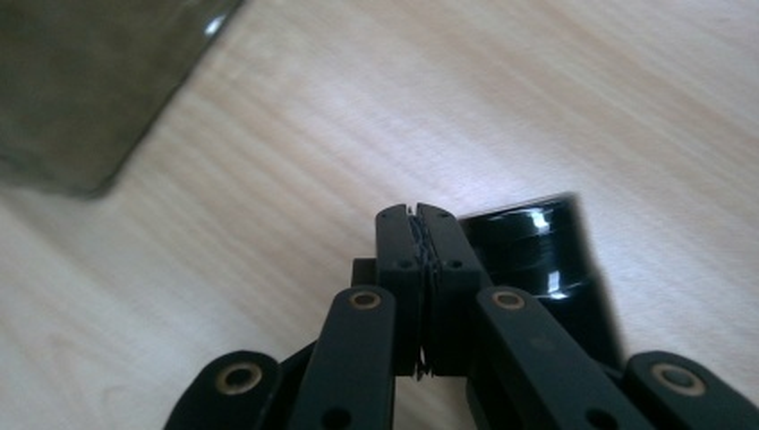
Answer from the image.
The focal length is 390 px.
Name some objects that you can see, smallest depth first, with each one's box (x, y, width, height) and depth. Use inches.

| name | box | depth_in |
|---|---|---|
| glossy black cylinder | [460, 194, 161, 175] | 5.2 |
| dark olive box | [0, 0, 240, 195] | 6.4 |

